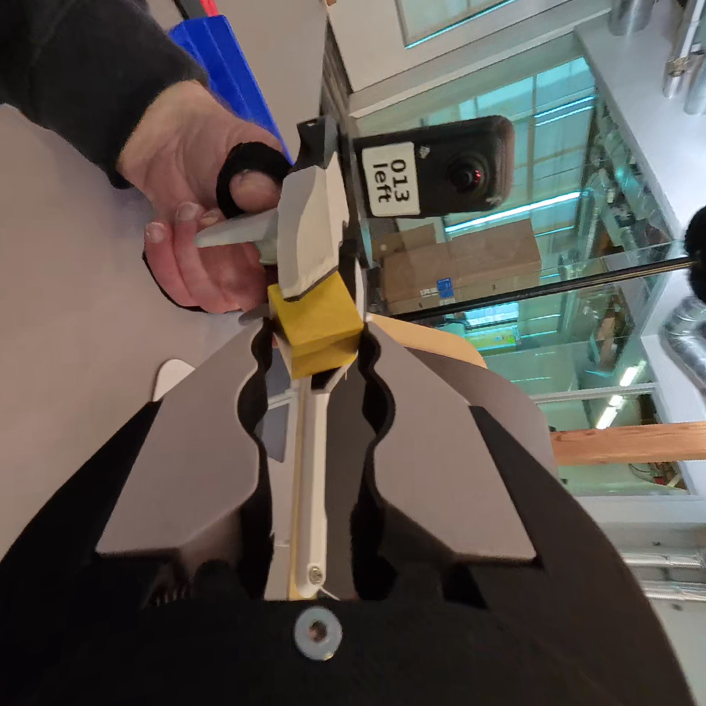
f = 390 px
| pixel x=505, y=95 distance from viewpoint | 492 centimetres |
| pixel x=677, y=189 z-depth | 317 centimetres |
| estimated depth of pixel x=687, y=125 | 341 centimetres |
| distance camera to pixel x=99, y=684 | 4 centimetres |
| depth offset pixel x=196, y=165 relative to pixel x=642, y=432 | -227 centimetres |
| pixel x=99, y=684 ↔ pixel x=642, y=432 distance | 300 centimetres |
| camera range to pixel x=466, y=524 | 7 centimetres |
